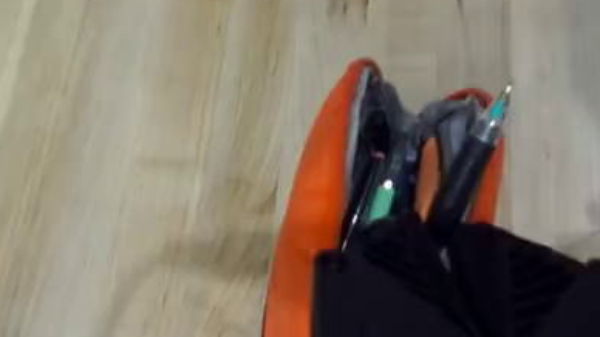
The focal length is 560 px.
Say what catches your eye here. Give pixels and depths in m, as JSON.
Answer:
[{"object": "black pen", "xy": [472, 156], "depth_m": 0.186}, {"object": "green accent", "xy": [378, 195], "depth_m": 0.295}, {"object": "bag", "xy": [308, 221], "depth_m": 0.229}]

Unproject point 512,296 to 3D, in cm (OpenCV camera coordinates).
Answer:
(5.6, 3.4, 14.8)

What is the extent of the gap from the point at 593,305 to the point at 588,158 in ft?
0.70

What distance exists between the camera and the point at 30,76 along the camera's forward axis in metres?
0.37

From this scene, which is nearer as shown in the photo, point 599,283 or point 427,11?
point 599,283

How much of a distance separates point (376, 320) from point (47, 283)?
0.822 ft

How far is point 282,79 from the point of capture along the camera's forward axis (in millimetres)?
360

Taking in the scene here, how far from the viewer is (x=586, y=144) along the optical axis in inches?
13.15

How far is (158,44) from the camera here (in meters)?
0.37

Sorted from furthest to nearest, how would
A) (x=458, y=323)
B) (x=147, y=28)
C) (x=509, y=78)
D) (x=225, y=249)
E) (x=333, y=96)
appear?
(x=147, y=28) → (x=509, y=78) → (x=225, y=249) → (x=333, y=96) → (x=458, y=323)

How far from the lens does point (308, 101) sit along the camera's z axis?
0.35m

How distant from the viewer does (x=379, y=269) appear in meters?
0.16

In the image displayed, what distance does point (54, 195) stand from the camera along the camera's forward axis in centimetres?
34.3

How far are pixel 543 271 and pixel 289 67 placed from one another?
9.34 inches

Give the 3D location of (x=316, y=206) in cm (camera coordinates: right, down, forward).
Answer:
(0.7, 1.6, 23.0)

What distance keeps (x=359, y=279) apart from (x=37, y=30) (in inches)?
12.71

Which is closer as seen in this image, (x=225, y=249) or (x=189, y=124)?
(x=225, y=249)

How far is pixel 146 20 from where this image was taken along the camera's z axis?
38.0cm
